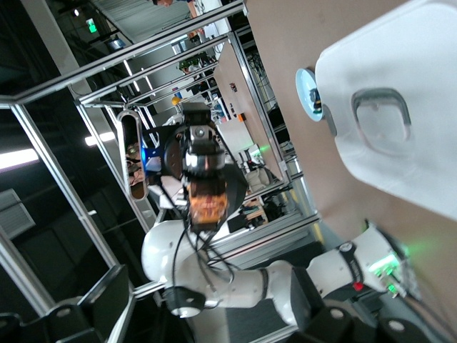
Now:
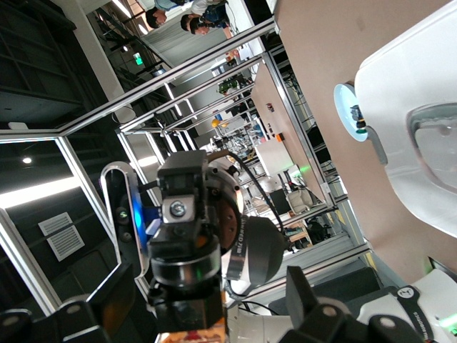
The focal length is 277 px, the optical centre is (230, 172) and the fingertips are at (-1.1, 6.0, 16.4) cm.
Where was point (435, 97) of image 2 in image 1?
[372, 82]
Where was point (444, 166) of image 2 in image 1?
[374, 134]
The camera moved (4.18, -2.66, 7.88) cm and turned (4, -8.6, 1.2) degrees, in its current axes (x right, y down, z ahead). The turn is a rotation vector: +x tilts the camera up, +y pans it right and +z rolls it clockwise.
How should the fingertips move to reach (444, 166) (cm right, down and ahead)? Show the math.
Same point in image 1: (374, 134)
Lens distortion: small
Without the rotation = (374, 134) rotated by (-4, 8.6, -1.2) degrees = (430, 147)
Shift in y = 147 - 166 = -19 px
Pixels from centre = 147 - 172 = -25 px
Depth = (focal length × move down - pixels from centre × move ahead) / shift = (277 × (-2.66) - (-25) × 7.88) / (-19) = (-736.82 - (-197)) / (-19) = -539.82 / (-19) = 28.4 cm
Right of the camera ≈ 22.2 cm
Down from the camera ≈ -0.6 cm
Offset = (right, down, depth) - fingertips = (22.2, -0.6, 28.4) - (-1.1, 6.0, 16.4) = (23.3, -6.6, 12.0) cm
Between the fingers? no
